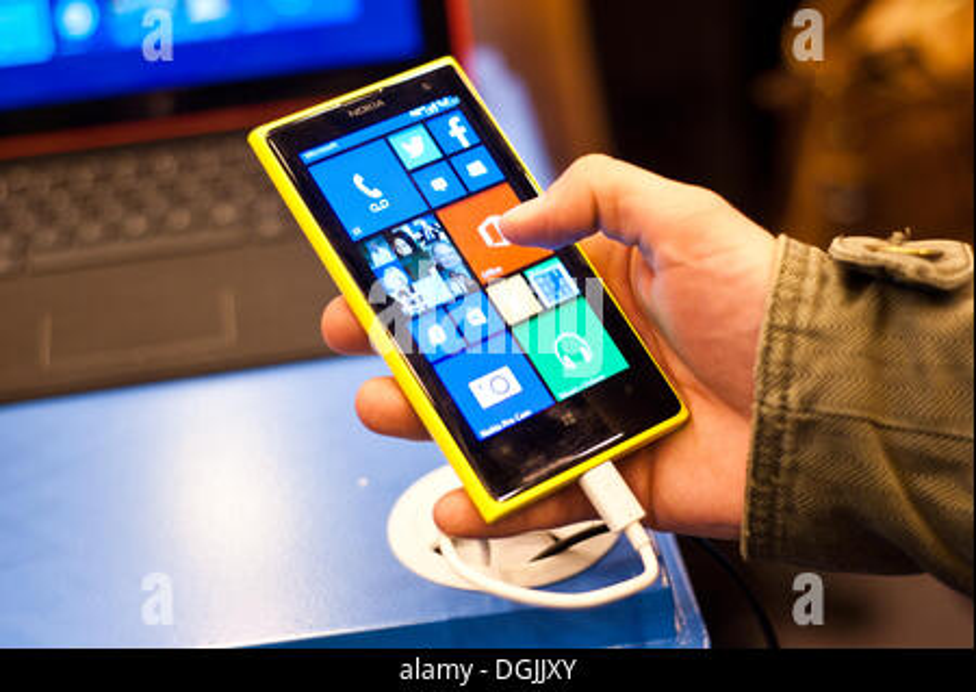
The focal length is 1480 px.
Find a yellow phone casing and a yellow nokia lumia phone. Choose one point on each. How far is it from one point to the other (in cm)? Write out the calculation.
Yellow phone casing: at (387, 339), depth ≈ 41.0 cm
Yellow nokia lumia phone: at (467, 287), depth ≈ 42.5 cm
Gap across the image ≈ 2.7 cm
Depth gap = 42.5 - 41.0 = 1.5 cm
Distance = √(gap across the image² + depth gap²) = √(2.7² + 1.5²) = 3.1 cm
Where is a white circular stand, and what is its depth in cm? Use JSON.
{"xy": [476, 552], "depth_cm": 40.6}
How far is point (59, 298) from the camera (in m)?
0.51
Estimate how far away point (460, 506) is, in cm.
39.8
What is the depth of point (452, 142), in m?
0.44
